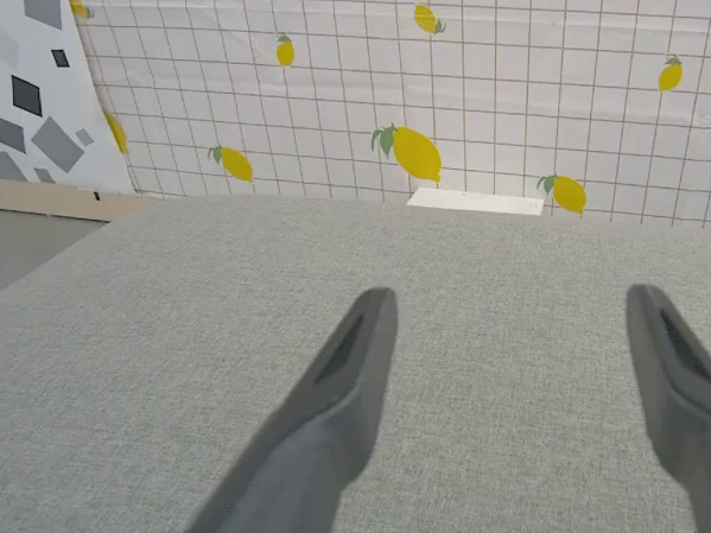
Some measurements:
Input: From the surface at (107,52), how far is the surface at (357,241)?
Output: ~881 mm
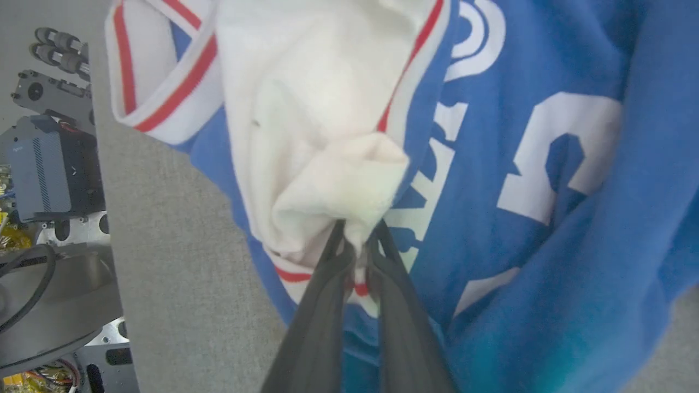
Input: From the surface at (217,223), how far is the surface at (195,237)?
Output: ~14 mm
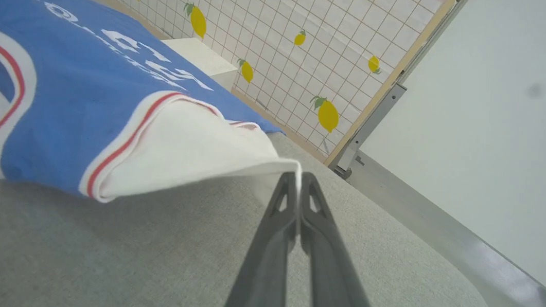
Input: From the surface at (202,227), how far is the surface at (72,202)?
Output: ~93 mm
